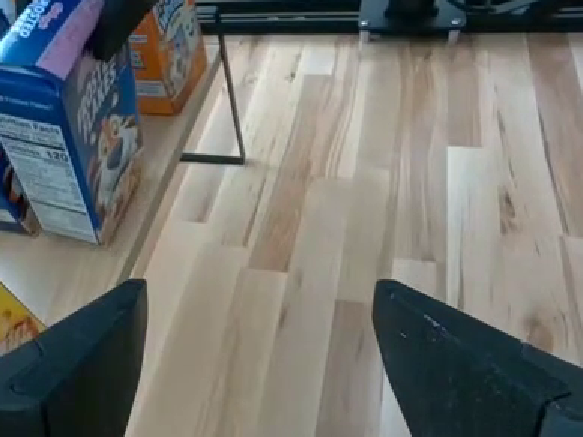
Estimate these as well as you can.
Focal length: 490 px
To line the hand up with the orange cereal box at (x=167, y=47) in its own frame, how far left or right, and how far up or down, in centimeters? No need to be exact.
5 centimeters left, 5 centimeters up
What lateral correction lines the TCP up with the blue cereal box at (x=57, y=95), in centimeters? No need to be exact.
8 centimeters left
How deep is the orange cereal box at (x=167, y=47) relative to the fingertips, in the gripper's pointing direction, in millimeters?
260 millimeters
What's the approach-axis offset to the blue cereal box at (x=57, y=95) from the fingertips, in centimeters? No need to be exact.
11 centimeters
